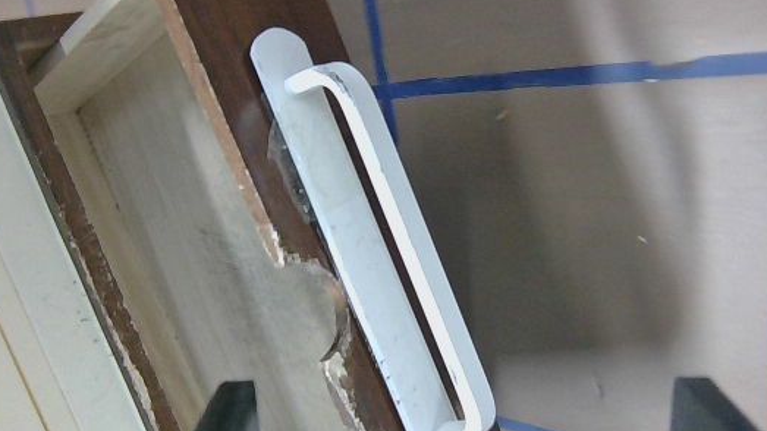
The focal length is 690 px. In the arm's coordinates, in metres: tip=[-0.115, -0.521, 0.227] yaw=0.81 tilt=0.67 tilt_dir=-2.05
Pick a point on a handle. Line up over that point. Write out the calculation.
Handle: at (402, 298)
Where the gripper would land: (737, 159)
Offset right in the image ≈ -0.079 m
Offset up in the image ≈ -0.033 m
Image right, in the arm's axes = (cos(yaw), sin(yaw)) = (cos(0.81), sin(0.81)) = (0.689, 0.724)
Image up, in the arm's axes = (-sin(yaw), cos(yaw)) = (-0.724, 0.689)
Move = offset right · image right + offset up · image up = -0.079 · (0.689, 0.724) + (-0.033) · (-0.724, 0.689) = (-0.031, -0.080) m
Goal = tip + move = (-0.115, -0.521) + (-0.031, -0.080) = (-0.146, -0.601) m
Length of the move = √((-0.031)² + (-0.080)²) = 0.086 m
Lined up before the move (within 0.02 m)? 0.086 ≥ 0.02, so no
